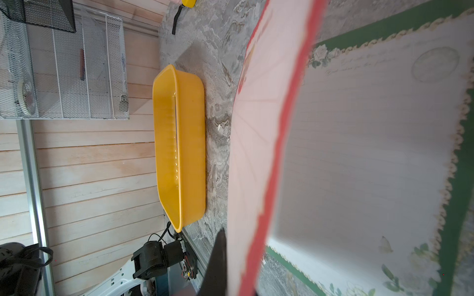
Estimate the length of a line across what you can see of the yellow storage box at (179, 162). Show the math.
Actual size ≈ 31.1 cm
Edge pixels: (177, 70), (181, 230)
Size in the image = √((181 − 177)² + (230 − 70)²) = 160 px
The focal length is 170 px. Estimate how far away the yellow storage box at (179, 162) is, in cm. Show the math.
Distance from the camera = focal length × actual size ÷ size in the image = 170 × 31.1 ÷ 160 = 33.0 cm
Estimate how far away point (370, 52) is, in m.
0.131
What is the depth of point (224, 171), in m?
0.328
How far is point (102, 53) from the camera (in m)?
0.591
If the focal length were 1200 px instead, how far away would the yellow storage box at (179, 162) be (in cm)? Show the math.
Distance from the camera = focal length × actual size ÷ size in the image = 1200 × 31.1 ÷ 160 = 233.2 cm
